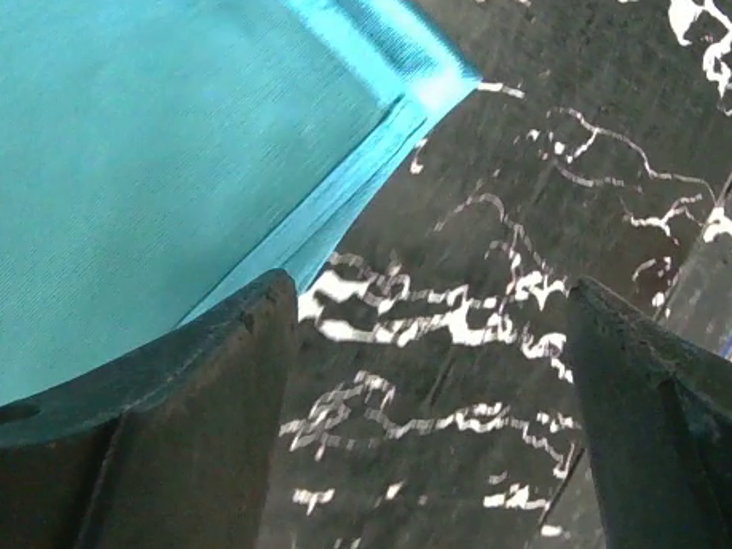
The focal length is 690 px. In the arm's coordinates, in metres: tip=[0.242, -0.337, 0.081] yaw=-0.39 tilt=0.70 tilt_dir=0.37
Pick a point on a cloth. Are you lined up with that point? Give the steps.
Cloth: pixel (115, 82)
Where the gripper would land if lowered vertically: (326, 193)
Error right in the picture ≈ -0.048 m
Error up in the picture ≈ 0.037 m
Picture right, in the arm's axes = (cos(yaw), sin(yaw)) = (cos(-0.39), sin(-0.39)) = (0.925, -0.380)
Picture up, in the arm's axes = (-sin(yaw), cos(yaw)) = (0.380, 0.925)
Move = error right · picture right + error up · picture up = -0.048 · (0.925, -0.380) + 0.037 · (0.380, 0.925) = (-0.030, 0.052) m
Goal = tip + move = (0.242, -0.337) + (-0.030, 0.052) = (0.212, -0.285) m
Length of the move = √((-0.030)² + 0.052²) = 0.060 m
Lined up (within 0.02 m)? 0.060 ≥ 0.02, so no
